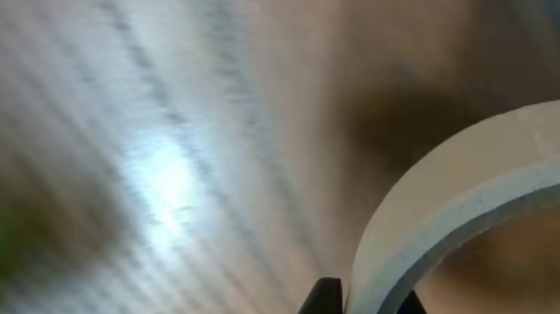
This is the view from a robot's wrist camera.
(1) Quick one: depth of the spot at pixel (24, 181)? No need to be exact.
Solution: The spot at pixel (24, 181) is at a depth of 134 mm.
(2) The spot at pixel (499, 188) or the spot at pixel (272, 138): which one is farther away from the camera?
Solution: Of the spot at pixel (499, 188) and the spot at pixel (272, 138), the one farther from the camera is the spot at pixel (272, 138).
(3) How far is the spot at pixel (246, 84) from where the picture was taken? No need to be exact.
Solution: The depth of the spot at pixel (246, 84) is 119 mm.
(4) At what distance from the camera does the spot at pixel (469, 250) appear? No need to be exact.
Solution: Measured from the camera, the spot at pixel (469, 250) is 129 mm away.
(5) Judge whether the spot at pixel (313, 99) lies more than 290 mm away from the camera. True or false?
Solution: False.
(6) Distance of the spot at pixel (512, 235) from the lens? No need to be exact.
Solution: The spot at pixel (512, 235) appears at a camera distance of 126 mm.
(7) Roughly how far is the spot at pixel (246, 84) from the spot at pixel (512, 235) in the actual scene? No need to be exact.
Solution: Straight-line distance, the spot at pixel (246, 84) to the spot at pixel (512, 235): 83 mm.
